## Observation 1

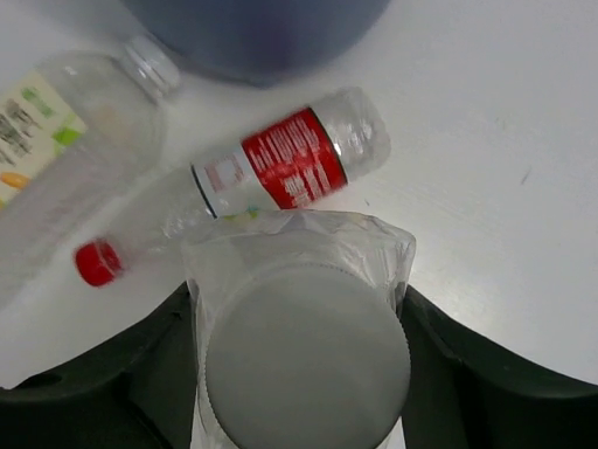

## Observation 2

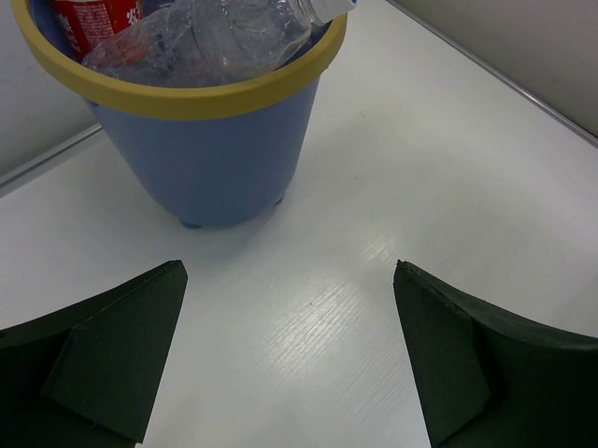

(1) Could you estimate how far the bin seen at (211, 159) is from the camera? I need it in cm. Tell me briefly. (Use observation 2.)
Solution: 30.9 cm from the camera.
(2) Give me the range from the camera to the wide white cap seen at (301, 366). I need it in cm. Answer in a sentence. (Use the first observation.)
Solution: It's roughly 8.7 cm from the lens.
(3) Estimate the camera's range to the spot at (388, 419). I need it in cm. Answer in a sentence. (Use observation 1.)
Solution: That's 8.7 cm.
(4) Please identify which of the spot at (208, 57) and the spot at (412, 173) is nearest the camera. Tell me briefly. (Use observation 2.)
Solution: Should be the spot at (208, 57).
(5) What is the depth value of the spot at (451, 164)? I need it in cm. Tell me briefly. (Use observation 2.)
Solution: Estimated at 58.0 cm.
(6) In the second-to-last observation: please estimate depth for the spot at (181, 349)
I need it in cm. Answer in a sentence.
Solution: That's 10.9 cm.
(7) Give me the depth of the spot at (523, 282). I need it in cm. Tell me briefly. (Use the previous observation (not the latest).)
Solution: About 35.6 cm.
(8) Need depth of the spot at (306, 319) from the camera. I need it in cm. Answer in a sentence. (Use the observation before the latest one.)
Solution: I'd estimate 8.8 cm.
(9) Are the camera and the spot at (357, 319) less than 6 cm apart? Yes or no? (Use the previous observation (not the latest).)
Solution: No
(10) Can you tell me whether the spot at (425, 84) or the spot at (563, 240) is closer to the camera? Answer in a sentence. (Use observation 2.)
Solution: It's the spot at (563, 240).
